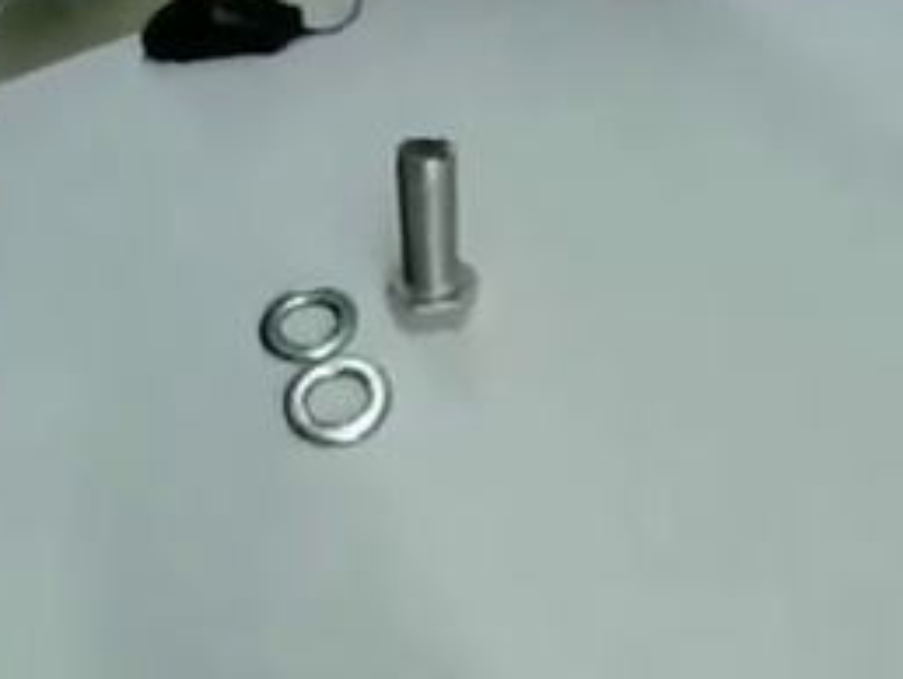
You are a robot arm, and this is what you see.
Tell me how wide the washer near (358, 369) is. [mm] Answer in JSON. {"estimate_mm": 35}
